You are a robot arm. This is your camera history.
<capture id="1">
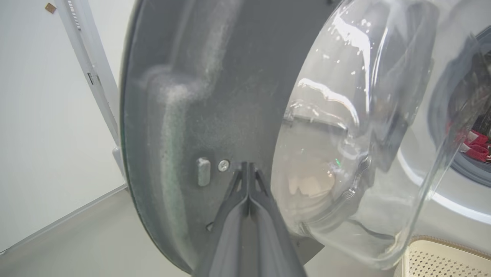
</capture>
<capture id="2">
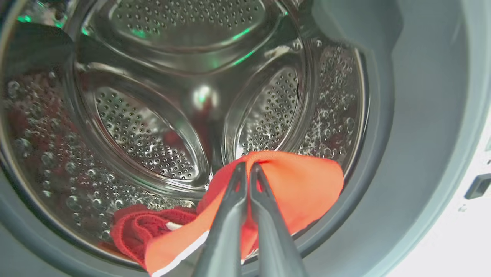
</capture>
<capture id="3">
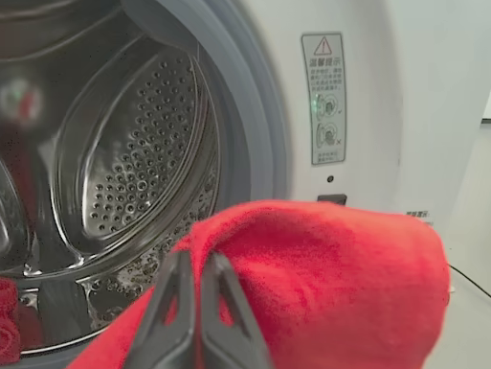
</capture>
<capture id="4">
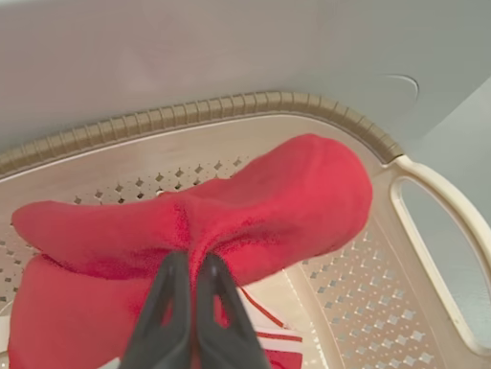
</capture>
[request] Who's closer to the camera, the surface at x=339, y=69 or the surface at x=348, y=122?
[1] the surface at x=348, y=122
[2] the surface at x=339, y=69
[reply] 1
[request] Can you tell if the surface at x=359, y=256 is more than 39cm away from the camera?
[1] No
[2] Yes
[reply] 1
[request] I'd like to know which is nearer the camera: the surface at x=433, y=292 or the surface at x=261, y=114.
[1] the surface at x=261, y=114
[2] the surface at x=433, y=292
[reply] 2
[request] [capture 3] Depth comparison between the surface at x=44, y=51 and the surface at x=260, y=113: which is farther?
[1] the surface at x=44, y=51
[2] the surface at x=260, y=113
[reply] 1
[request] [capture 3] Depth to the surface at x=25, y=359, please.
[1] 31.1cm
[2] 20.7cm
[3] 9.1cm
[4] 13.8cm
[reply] 1
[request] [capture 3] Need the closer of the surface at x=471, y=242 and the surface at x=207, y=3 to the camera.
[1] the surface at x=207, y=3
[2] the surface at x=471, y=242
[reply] 1
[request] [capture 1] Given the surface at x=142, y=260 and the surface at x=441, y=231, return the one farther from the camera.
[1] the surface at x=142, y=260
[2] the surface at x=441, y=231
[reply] 1
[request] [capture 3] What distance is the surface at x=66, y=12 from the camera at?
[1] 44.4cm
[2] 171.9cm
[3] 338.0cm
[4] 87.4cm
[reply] 1
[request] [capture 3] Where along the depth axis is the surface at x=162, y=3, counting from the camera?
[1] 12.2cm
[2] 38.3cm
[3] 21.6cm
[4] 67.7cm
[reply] 3
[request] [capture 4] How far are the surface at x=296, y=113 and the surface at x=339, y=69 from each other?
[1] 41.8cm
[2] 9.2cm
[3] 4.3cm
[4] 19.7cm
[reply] 3
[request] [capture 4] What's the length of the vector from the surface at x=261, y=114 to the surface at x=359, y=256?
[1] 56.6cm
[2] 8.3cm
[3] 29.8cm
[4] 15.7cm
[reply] 2
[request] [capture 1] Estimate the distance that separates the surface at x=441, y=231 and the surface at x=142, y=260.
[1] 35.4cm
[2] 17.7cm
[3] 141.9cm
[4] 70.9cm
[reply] 4
